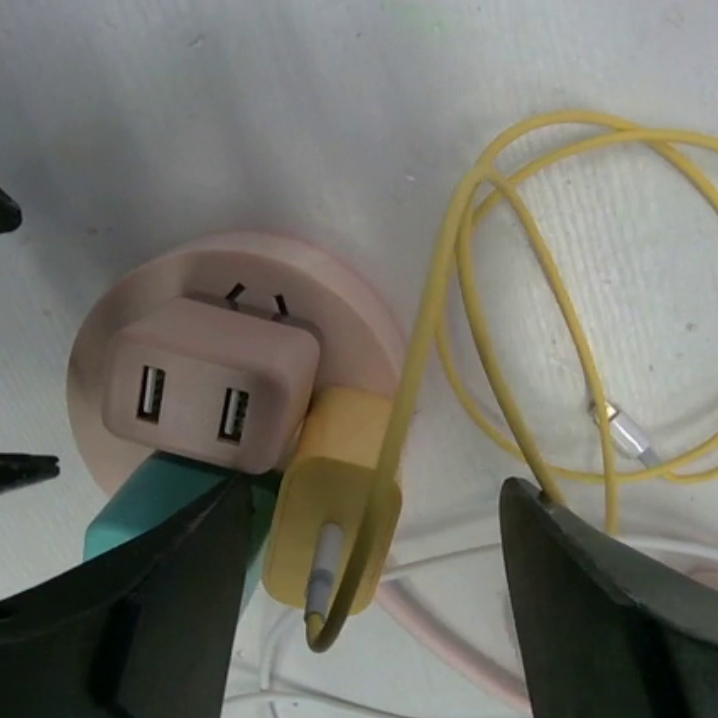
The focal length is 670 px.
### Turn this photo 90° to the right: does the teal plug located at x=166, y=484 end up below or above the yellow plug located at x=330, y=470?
above

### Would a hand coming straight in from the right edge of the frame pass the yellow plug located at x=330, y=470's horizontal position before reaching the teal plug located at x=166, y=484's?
yes

